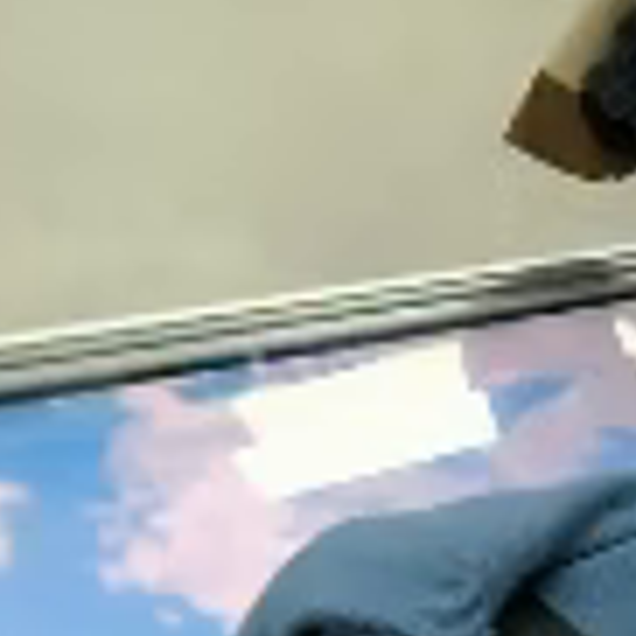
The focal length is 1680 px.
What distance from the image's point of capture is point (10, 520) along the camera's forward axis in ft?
3.27

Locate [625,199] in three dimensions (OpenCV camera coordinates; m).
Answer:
(0.250, -0.097, 1.353)

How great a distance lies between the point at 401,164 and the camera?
1.28m

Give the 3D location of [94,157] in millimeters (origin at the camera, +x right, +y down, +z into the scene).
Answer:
(-158, -114, 1206)

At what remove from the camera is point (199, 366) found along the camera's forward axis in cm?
112.1

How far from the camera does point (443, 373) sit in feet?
3.77

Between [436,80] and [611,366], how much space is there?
257 mm

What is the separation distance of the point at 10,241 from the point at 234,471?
0.25m

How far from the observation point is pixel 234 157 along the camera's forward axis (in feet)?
4.06

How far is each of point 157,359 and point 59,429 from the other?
9.2cm

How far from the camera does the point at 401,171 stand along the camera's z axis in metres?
1.28

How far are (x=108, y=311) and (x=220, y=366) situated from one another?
12.7 cm

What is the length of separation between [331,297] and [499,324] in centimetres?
12.3

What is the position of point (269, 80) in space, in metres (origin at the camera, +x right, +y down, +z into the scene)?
(-0.035, -0.172, 1.225)

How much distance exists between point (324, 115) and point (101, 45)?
181 mm

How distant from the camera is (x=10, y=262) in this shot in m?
1.18

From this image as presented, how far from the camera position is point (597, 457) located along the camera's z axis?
1.10 meters

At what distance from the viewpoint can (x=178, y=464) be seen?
3.458 ft
